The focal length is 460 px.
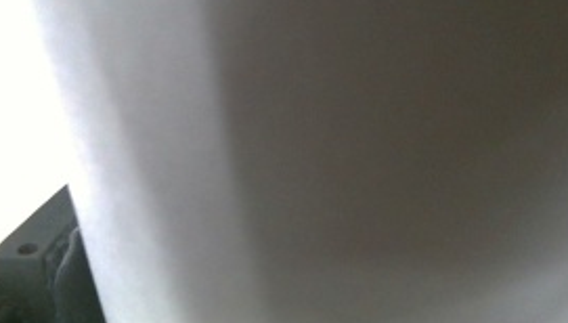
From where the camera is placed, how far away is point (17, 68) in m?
0.363

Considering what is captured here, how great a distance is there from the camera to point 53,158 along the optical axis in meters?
0.324

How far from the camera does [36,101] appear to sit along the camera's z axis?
34.8 cm

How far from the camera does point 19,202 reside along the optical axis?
1.012 feet

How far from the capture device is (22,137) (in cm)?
33.3

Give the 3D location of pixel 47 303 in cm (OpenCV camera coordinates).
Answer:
(-3.6, 2.1, 6.7)

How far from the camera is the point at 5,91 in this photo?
13.89 inches

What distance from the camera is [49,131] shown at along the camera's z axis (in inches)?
13.18

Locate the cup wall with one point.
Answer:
(365, 116)

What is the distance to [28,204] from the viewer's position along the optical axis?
1.008 feet
